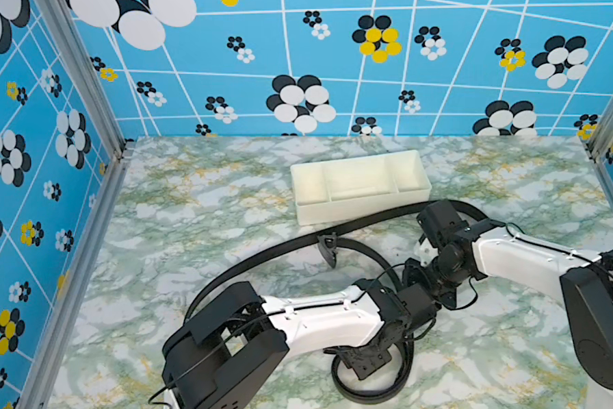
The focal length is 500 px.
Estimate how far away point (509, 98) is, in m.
1.175
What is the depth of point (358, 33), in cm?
103.9
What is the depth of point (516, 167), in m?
1.188
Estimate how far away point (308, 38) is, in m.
1.048
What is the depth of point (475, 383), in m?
0.871
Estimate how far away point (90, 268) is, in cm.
103.8
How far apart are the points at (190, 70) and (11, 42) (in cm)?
34.5
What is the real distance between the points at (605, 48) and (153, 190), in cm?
102.8
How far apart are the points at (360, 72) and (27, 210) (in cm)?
71.5
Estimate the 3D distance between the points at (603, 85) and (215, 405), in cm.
107.4
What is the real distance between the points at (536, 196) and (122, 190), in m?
0.946
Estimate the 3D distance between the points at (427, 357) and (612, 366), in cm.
42.4
